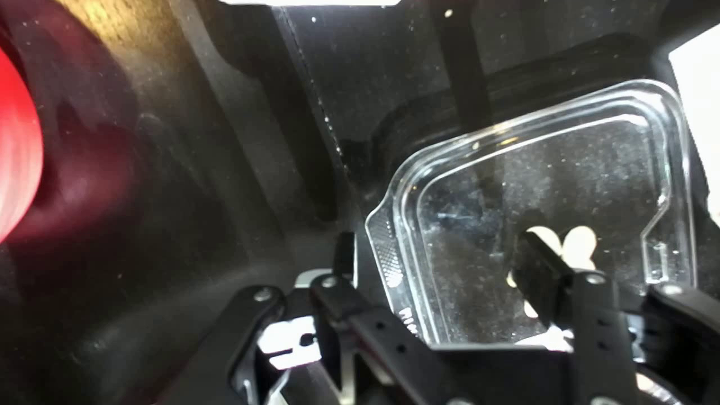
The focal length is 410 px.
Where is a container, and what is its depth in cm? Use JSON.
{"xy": [578, 165], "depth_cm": 17.6}
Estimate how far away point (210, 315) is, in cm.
18.3
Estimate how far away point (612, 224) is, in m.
0.19
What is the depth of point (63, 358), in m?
0.18
